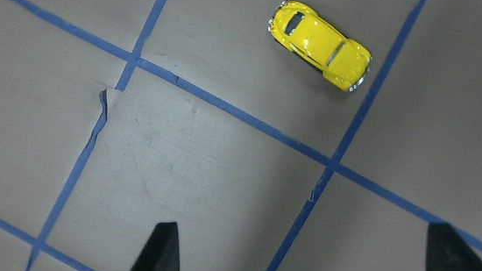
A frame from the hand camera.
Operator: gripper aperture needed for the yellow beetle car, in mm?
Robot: 42
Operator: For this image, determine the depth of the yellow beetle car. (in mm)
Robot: 402
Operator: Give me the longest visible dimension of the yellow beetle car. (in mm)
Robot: 113
